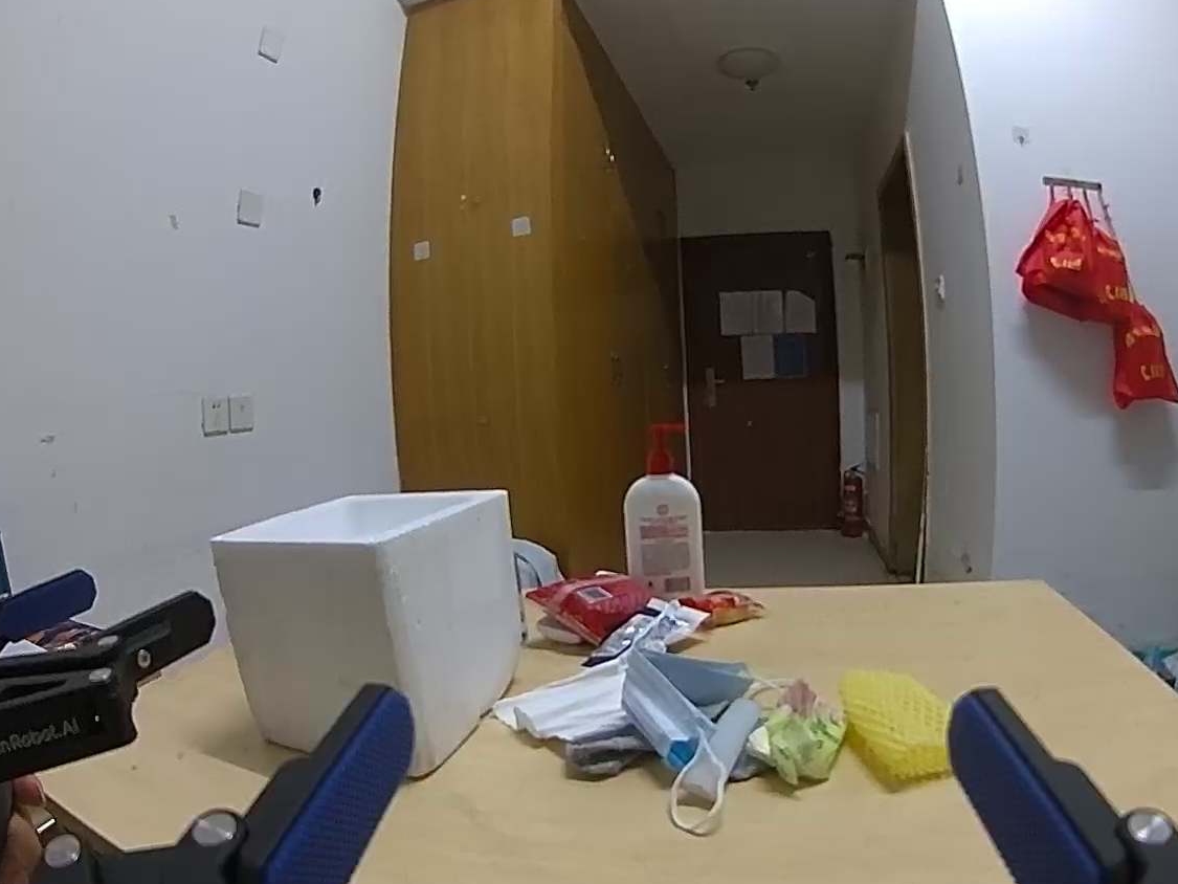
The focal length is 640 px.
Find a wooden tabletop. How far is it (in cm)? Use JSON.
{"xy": [678, 881], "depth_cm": 28.1}
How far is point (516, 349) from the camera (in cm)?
190.3
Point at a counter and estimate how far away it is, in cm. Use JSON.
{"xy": [572, 881], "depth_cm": 28.1}
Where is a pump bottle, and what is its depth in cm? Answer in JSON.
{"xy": [661, 528], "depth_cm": 67.8}
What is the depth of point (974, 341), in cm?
175.5
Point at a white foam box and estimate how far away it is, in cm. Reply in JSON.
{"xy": [374, 611], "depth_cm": 34.8}
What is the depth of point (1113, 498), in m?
1.58
